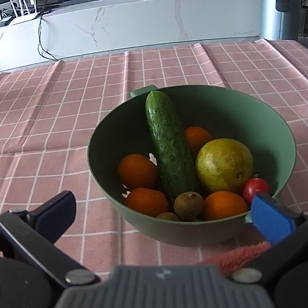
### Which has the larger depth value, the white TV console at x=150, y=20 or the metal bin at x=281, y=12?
the white TV console

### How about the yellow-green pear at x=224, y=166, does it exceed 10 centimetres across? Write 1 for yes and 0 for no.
0

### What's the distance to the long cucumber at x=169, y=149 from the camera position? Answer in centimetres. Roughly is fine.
29 centimetres

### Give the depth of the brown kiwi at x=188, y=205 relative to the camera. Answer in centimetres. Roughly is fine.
24 centimetres

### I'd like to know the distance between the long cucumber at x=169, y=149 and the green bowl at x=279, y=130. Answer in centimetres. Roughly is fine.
12 centimetres

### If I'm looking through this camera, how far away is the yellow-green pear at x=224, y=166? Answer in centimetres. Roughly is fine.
27 centimetres

